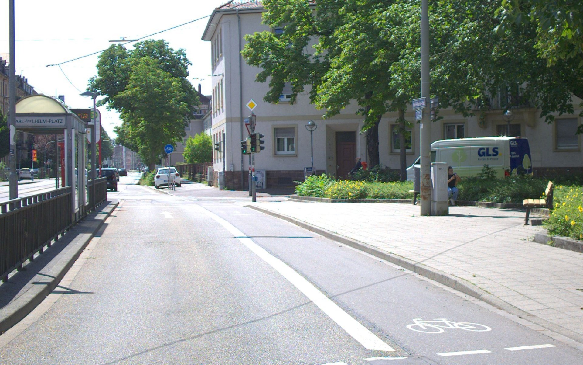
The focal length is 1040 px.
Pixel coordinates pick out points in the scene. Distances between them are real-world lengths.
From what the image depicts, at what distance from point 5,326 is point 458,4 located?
975 inches

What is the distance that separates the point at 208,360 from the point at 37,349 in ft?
4.97

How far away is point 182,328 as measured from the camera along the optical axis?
9.97 m

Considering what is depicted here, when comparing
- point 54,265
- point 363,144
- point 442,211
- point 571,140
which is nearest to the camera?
point 54,265

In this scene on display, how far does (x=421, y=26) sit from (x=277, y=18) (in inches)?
775

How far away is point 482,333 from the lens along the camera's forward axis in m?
9.98

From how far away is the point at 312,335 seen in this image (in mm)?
9828

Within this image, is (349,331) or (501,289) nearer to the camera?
(349,331)

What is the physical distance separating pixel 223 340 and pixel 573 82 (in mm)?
26828

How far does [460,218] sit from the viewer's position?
975 inches

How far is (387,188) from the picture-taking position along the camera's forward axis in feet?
115

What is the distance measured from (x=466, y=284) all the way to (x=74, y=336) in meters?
5.54

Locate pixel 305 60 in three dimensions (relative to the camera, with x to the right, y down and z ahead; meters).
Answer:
(0.75, -5.68, 50.67)

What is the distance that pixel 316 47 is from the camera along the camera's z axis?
58533 mm

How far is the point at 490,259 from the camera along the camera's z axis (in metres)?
15.4

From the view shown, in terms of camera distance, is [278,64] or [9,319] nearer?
[9,319]

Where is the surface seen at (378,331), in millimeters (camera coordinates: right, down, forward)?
(855, 1467, 10040)

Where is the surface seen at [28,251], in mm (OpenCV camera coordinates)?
(-3442, 955, 13725)

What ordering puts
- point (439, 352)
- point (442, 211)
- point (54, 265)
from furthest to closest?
point (442, 211)
point (54, 265)
point (439, 352)

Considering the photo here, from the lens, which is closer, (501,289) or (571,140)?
(501,289)

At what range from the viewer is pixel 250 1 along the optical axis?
59497 mm

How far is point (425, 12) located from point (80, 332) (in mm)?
24247

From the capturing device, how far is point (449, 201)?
1042 inches
